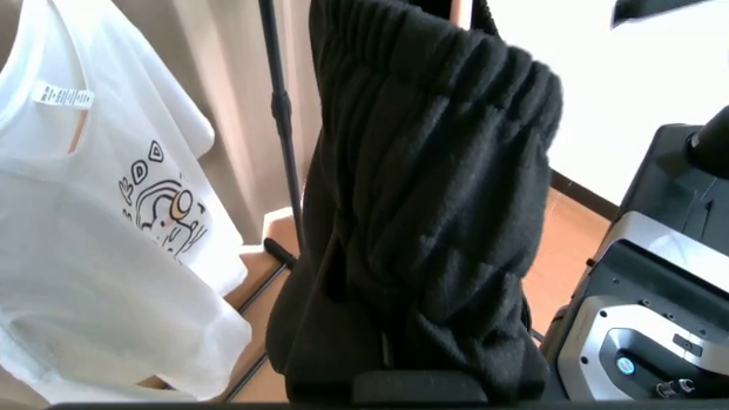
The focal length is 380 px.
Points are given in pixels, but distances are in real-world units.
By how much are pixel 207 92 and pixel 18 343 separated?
0.578 m

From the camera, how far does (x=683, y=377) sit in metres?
0.396

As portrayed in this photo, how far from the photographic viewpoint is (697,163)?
52.2 centimetres

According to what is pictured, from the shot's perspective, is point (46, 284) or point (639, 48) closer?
point (46, 284)

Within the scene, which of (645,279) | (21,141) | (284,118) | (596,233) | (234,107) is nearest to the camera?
(21,141)

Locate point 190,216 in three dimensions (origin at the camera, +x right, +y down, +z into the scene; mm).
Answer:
(-308, 21, 681)

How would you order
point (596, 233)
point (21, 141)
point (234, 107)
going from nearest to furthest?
point (21, 141) < point (234, 107) < point (596, 233)

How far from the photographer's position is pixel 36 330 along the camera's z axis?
294mm

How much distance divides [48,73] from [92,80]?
68mm

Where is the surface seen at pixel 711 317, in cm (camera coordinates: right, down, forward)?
(39.9, 13.0, 43.8)

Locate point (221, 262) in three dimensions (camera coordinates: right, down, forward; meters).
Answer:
(-0.314, 0.126, 0.843)

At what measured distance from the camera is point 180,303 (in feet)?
1.871

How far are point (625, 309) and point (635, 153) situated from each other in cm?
111.7

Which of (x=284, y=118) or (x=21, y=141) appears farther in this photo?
(x=284, y=118)

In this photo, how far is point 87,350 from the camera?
35.8 centimetres

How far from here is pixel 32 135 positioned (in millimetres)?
316

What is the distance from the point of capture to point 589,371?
15.64 inches

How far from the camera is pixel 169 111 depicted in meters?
0.632

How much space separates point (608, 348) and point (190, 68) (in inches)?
29.63

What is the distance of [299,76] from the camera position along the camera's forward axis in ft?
3.330

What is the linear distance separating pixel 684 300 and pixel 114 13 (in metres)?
0.789

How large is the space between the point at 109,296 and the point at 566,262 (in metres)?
1.475

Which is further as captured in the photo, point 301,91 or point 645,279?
point 301,91
